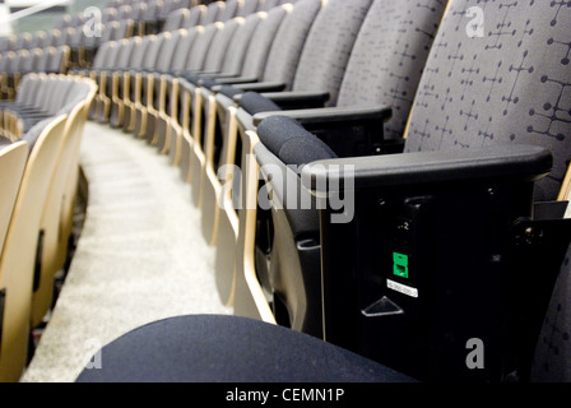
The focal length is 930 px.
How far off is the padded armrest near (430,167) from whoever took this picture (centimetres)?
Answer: 122.4 centimetres.
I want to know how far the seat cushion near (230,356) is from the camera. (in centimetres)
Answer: 109.5 centimetres.
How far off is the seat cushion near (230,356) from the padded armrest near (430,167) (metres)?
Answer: 0.366 metres.
